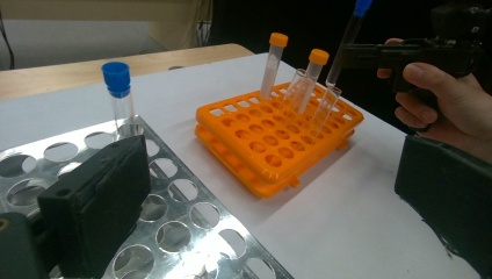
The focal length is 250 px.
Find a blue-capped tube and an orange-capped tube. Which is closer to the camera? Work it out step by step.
Blue-capped tube: pixel (115, 69), depth ≈ 16.2 cm
Orange-capped tube: pixel (279, 38), depth ≈ 30.1 cm
Depths: 16.2 < 30.1
Answer: blue-capped tube
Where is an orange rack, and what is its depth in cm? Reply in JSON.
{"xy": [263, 142], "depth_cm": 27.1}
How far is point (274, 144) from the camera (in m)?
0.285
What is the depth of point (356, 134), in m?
0.443
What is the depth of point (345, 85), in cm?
112.2
